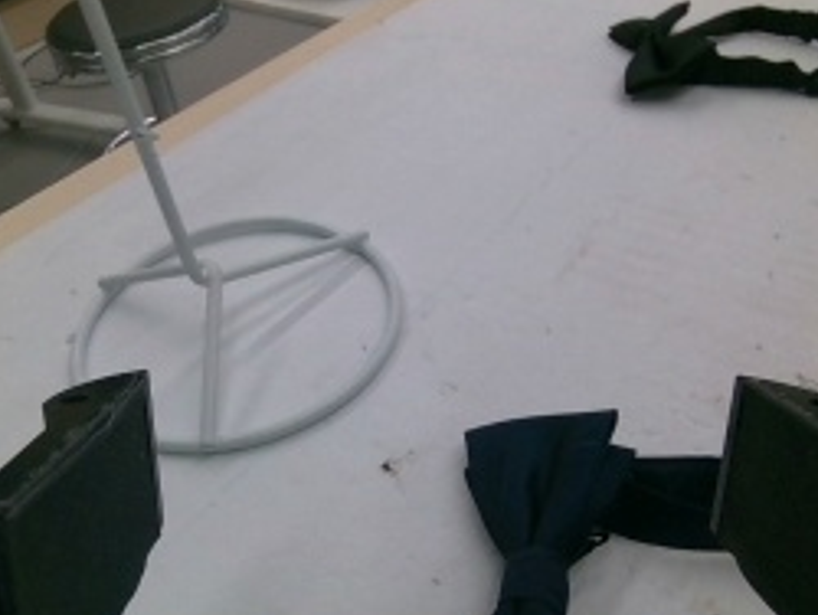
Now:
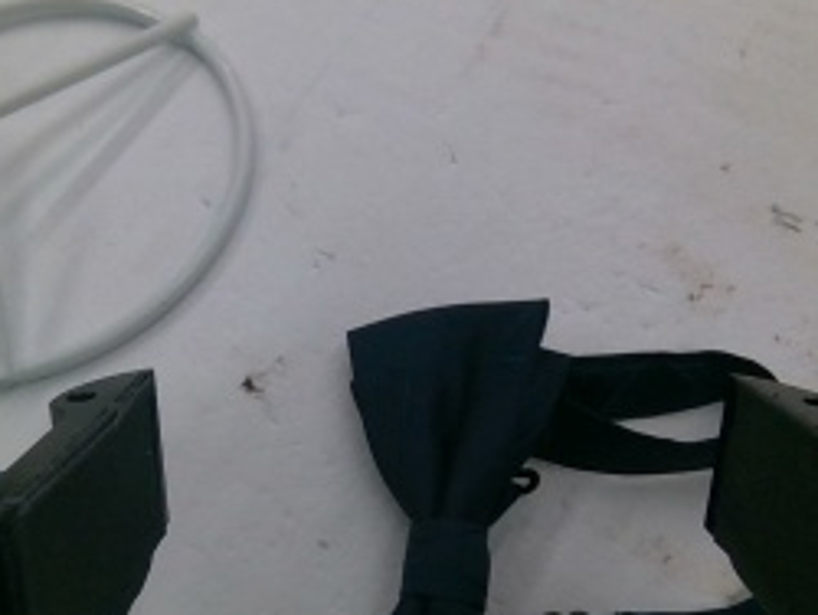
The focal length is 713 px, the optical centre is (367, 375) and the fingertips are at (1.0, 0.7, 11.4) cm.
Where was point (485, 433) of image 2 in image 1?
[568, 492]
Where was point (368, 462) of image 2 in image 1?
[475, 523]
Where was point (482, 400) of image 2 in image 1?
[566, 473]
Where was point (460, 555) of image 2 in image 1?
[546, 573]
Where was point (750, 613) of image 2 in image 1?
out of view
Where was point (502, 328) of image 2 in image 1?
[581, 425]
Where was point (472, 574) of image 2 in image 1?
[556, 588]
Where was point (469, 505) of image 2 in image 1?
[554, 540]
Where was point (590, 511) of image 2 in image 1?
[652, 575]
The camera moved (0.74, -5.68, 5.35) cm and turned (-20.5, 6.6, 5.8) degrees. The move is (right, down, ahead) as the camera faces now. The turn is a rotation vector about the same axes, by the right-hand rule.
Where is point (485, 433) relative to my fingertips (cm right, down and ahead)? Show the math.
Match in image 1: (568, 492)
Lens distortion: small
Without the rotation = (568, 492) rotated by (20.5, -6.6, -5.8) degrees = (480, 218)
Disparity in y = 218 - 433 = -215 px
Pixels from centre = 218 - 375 = -157 px
Depth = (focal length * move down - pixels from centre * move ahead) / disparity = (713 * (-5.68) - (-157) * 5.35) / (-215) = (-4049.84 - (-839.95)) / (-215) = -3209.89 / (-215) = 14.9 cm
Right of the camera = (x - centre x) * depth / focal length = (485 - 367) * 14.9 / 713 = 2.5 cm
Down from the camera = (y - centre y) * depth / focal length = (433 - 375) * 14.9 / 713 = 1.2 cm
From the fingertips = (right, down, depth) - fingertips = (2.5, 1.2, 14.9) - (1.0, 0.7, 11.4) = (1.5, 0.5, 3.5) cm
Between the fingers? no
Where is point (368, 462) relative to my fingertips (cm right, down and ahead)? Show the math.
Match in image 1: (475, 523)
Lens distortion: small
Without the rotation = (475, 523) rotated by (20.5, -6.6, -5.8) degrees = (392, 258)
Disparity in y = 258 - 462 = -204 px
Pixels from centre = 258 - 375 = -117 px
Depth = (focal length * move down - pixels from centre * move ahead) / disparity = (713 * (-5.68) - (-117) * 5.35) / (-204) = (-4049.84 - (-625.95)) / (-204) = -3423.89 / (-204) = 16.8 cm
Right of the camera = (x - centre x) * depth / focal length = (368 - 367) * 16.8 / 713 = 0.0 cm
Down from the camera = (y - centre y) * depth / focal length = (462 - 375) * 16.8 / 713 = 2.0 cm
From the fingertips = (right, down, depth) - fingertips = (0.0, 2.0, 16.8) - (1.0, 0.7, 11.4) = (-1.0, 1.3, 5.4) cm
Between the fingers? no
